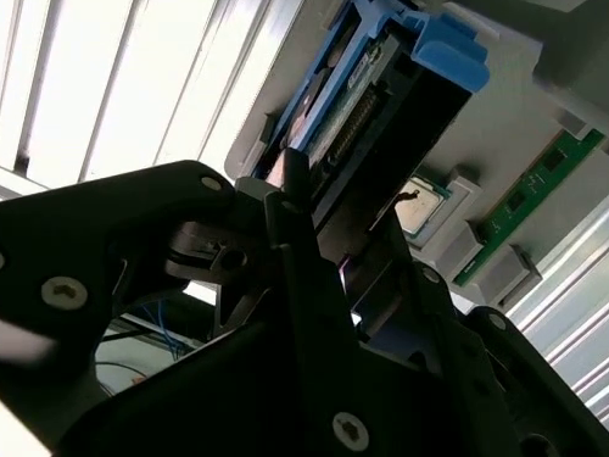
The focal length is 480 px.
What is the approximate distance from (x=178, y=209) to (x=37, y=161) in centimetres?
24.8

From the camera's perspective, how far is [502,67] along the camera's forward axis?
0.248m

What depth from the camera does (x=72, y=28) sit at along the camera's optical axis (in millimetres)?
255

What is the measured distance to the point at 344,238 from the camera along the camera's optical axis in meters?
0.138

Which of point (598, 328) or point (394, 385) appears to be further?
point (598, 328)

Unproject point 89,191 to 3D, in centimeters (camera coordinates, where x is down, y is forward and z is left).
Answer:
(-0.7, 9.0, 4.1)

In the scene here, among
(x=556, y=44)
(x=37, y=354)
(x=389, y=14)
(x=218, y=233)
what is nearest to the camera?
(x=37, y=354)

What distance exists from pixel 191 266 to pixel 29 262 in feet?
0.129

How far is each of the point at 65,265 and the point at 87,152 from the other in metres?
0.247

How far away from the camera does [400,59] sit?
127 millimetres

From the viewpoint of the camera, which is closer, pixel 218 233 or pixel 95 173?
pixel 218 233

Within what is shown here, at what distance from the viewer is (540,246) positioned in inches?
11.93

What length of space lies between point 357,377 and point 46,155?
0.285 meters

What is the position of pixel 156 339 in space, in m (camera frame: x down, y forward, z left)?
(0.294, 1.264, 0.393)

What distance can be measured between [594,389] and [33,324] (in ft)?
1.399

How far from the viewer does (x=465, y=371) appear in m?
0.088

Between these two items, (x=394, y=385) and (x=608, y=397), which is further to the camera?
(x=608, y=397)

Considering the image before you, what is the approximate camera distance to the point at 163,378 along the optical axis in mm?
68

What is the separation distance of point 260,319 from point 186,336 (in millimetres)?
1152

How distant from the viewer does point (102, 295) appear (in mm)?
71

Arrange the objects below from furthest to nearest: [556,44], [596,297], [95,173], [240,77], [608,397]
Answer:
[608,397] → [596,297] → [95,173] → [240,77] → [556,44]

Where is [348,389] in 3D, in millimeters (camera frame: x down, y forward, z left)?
(24, 72, -7)

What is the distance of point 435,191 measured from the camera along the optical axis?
0.901 feet
